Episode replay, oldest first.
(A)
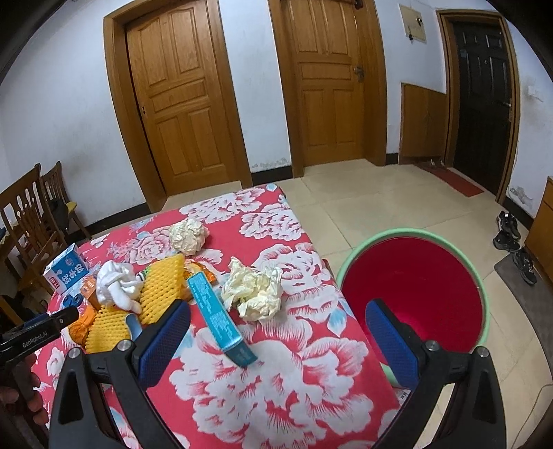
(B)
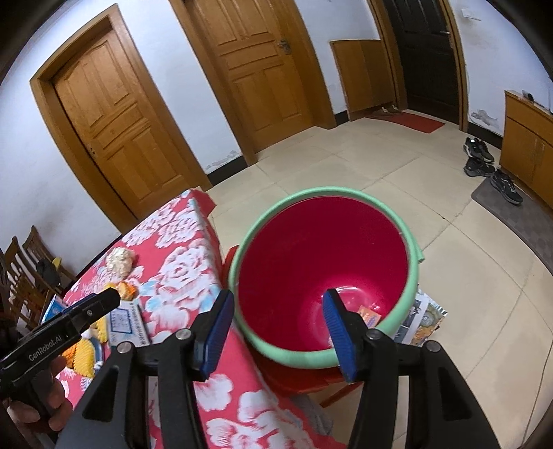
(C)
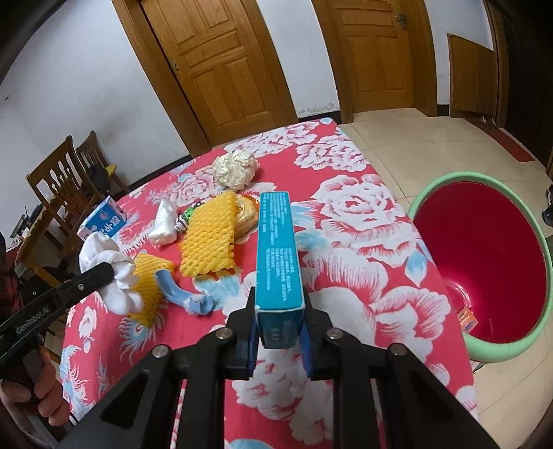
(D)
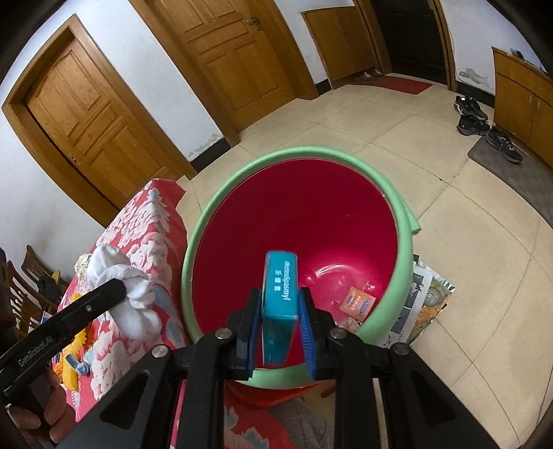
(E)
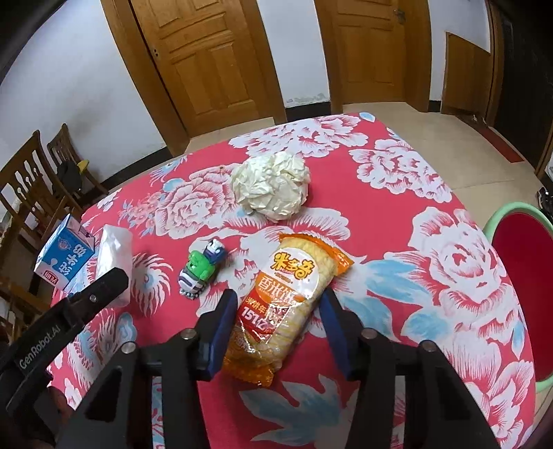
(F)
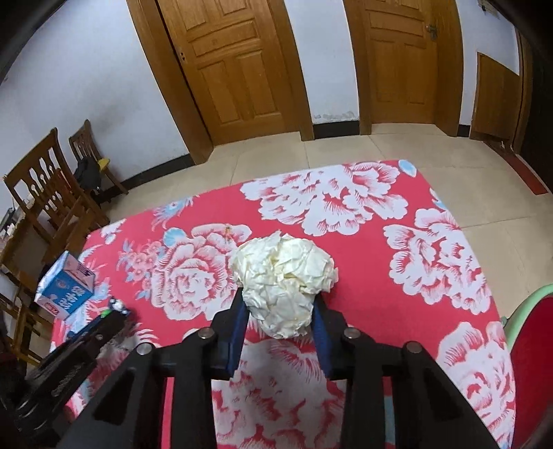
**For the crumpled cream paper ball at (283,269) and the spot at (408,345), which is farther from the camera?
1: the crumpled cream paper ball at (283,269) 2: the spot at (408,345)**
1

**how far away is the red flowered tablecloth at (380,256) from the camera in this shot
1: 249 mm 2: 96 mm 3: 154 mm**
3

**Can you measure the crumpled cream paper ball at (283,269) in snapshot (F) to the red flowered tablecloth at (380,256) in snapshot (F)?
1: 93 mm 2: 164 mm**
1

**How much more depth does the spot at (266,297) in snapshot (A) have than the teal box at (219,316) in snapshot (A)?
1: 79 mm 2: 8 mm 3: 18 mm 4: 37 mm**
4

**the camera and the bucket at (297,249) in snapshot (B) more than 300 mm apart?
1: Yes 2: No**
1

